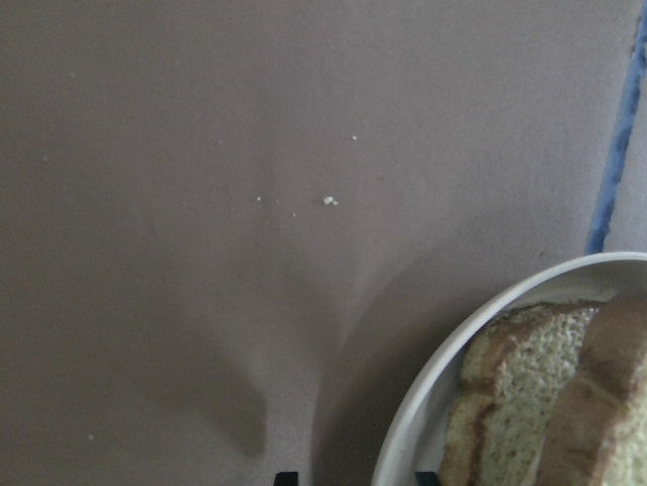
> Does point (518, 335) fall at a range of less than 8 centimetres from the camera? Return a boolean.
False
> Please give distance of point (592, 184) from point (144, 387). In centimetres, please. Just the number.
19.7
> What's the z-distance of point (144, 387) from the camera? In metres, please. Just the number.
0.156
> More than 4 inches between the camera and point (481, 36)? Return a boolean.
True
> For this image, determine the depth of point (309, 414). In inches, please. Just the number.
6.9
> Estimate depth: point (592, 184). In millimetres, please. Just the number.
204
